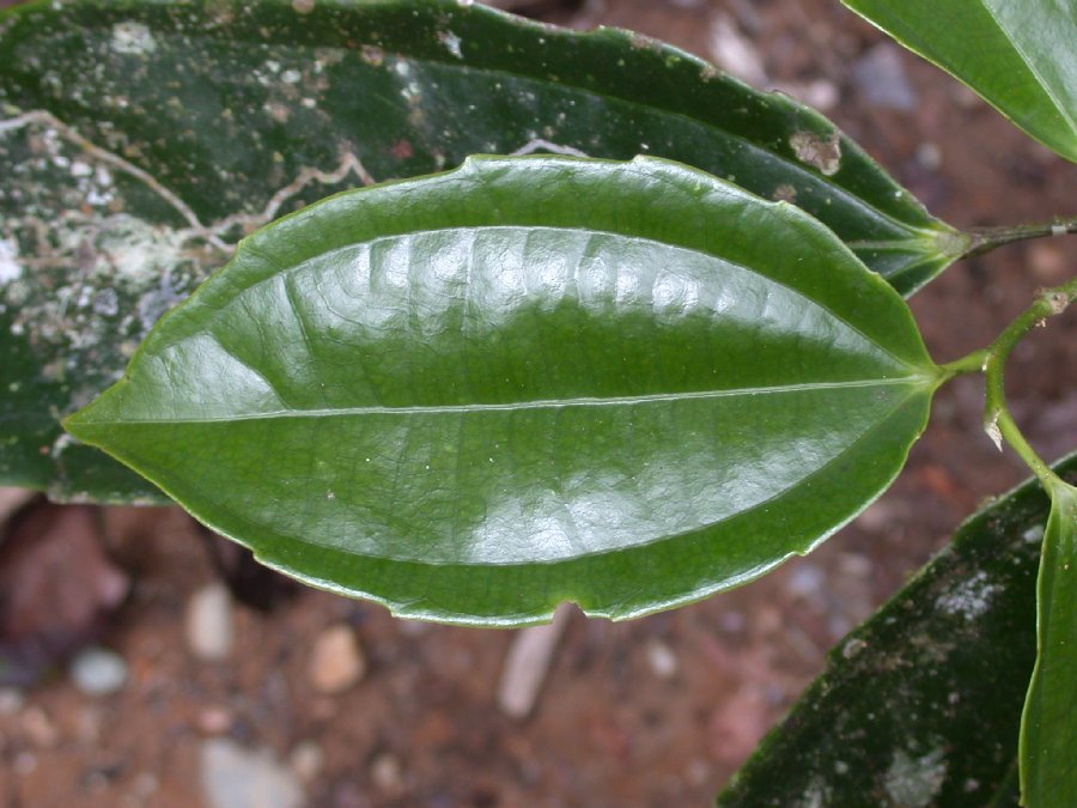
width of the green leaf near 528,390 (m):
0.05
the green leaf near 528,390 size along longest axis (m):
0.10
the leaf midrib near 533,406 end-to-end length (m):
0.10
